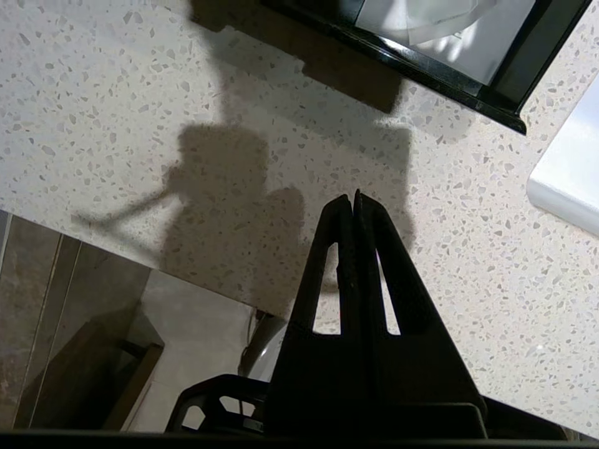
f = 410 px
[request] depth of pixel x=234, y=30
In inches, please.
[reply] 7.8 inches or so.
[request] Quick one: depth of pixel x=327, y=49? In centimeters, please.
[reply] The depth is 20.0 centimeters.
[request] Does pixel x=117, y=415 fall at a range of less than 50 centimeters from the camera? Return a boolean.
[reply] false
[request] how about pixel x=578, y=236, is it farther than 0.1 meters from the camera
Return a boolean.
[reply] true
